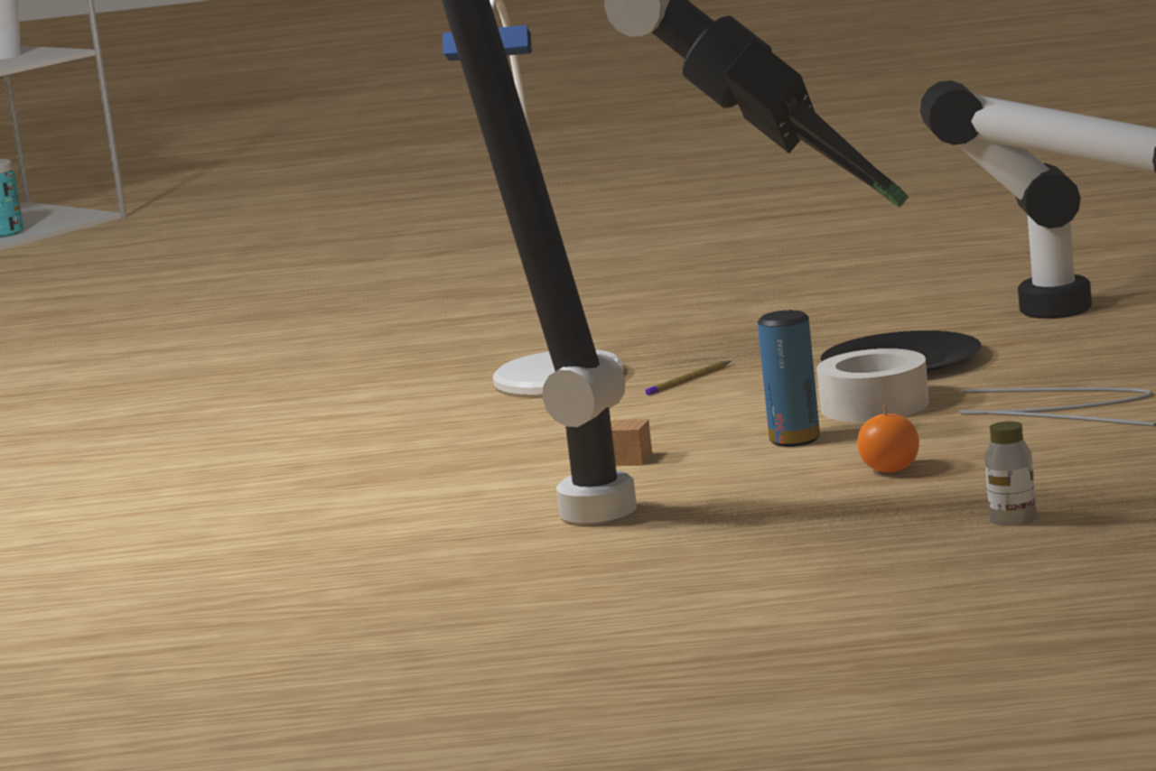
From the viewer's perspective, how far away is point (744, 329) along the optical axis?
3548 mm

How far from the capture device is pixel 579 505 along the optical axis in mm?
2859

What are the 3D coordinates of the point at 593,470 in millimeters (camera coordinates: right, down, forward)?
(15, 83, 2863)

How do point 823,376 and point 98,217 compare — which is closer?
point 823,376

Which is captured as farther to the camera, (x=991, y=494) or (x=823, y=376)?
(x=823, y=376)

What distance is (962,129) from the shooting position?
3.375 meters

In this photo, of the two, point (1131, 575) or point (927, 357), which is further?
point (927, 357)

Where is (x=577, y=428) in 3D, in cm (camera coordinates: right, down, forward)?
(0.0, 4.1, 285.5)

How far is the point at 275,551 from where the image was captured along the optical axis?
114.20 inches

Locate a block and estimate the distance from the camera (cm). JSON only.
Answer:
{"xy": [631, 441], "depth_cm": 303.9}

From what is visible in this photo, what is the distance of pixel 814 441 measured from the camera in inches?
120.21

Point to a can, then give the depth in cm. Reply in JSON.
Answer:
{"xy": [788, 377], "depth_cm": 302.4}

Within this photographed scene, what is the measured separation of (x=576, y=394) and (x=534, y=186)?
0.667 ft

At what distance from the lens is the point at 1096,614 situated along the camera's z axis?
97.20 inches

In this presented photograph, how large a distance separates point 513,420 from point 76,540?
523mm

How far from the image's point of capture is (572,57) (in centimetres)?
584.4

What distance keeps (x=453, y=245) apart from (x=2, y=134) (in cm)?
177.6

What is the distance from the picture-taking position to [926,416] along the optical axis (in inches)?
122.00

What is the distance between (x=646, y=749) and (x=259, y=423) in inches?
46.79
